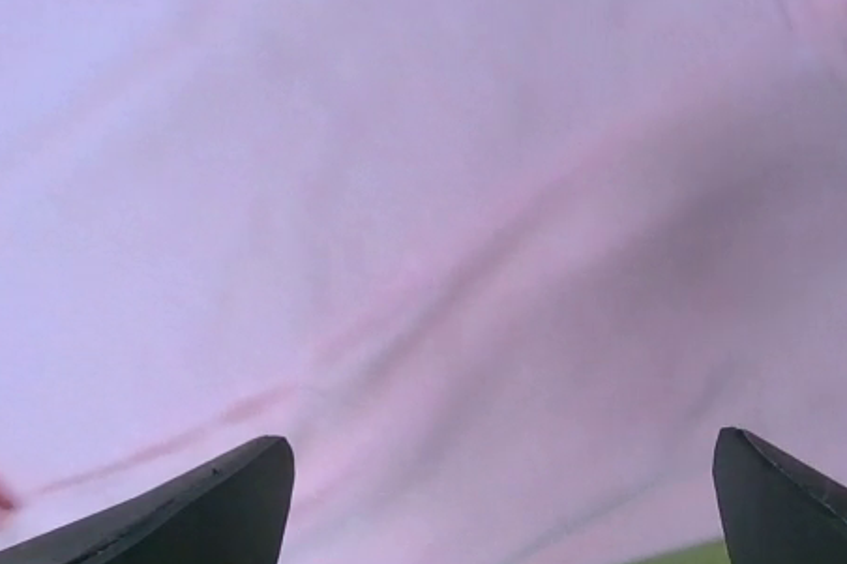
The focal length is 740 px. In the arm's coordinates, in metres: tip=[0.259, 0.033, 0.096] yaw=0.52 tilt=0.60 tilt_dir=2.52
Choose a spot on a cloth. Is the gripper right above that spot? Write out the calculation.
Cloth: at (488, 199)
Where the gripper would land: (580, 334)
Gap right in the image ≈ -0.027 m
Gap up in the image ≈ 0.039 m
Image right, in the arm's axes = (cos(yaw), sin(yaw)) = (cos(0.52), sin(0.52)) = (0.868, 0.497)
Image up, in the arm's axes = (-sin(yaw), cos(yaw)) = (-0.497, 0.868)
Move = gap right × image right + gap up × image up = -0.027 × (0.868, 0.497) + 0.039 × (-0.497, 0.868) = (-0.043, 0.020) m
Goal = tip + move = (0.259, 0.033) + (-0.043, 0.020) = (0.216, 0.053) m
Length of the move = √((-0.043)² + 0.020²) = 0.047 m
Lined up (within 0.02 m)? 0.047 ≥ 0.02, so no
